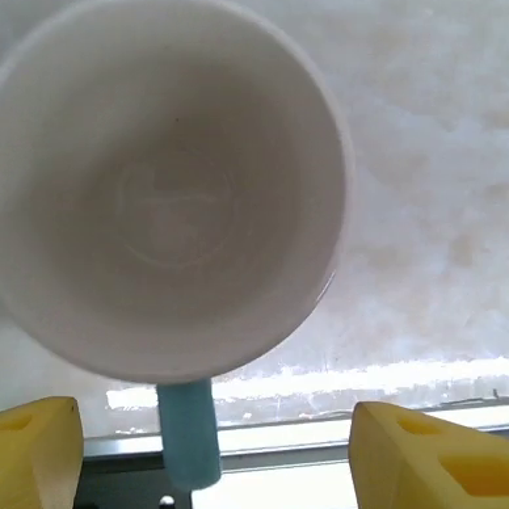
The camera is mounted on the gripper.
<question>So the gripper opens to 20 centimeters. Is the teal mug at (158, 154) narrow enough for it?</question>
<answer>yes</answer>
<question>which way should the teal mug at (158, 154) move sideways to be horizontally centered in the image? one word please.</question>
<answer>right</answer>
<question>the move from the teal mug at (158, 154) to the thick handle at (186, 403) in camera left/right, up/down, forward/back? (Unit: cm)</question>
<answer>1.5 to the right / 6.9 down / 8.6 back</answer>
